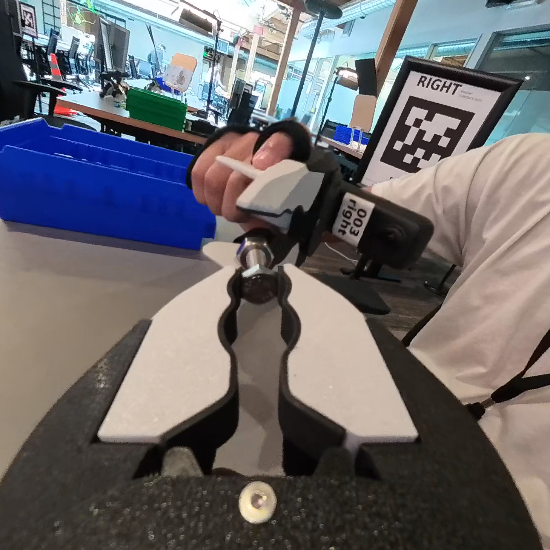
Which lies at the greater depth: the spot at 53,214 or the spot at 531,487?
spot at 53,214

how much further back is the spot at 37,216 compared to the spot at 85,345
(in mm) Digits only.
138

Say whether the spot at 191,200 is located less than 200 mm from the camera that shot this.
nope

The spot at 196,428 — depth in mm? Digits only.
63

